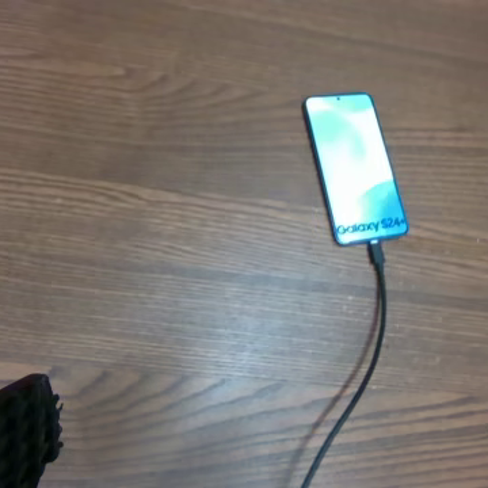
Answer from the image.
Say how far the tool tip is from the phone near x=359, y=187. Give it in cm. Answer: Roughly 35.4 centimetres.
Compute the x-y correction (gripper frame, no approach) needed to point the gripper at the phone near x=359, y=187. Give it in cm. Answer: Right 8.7 centimetres / down 6.6 centimetres.
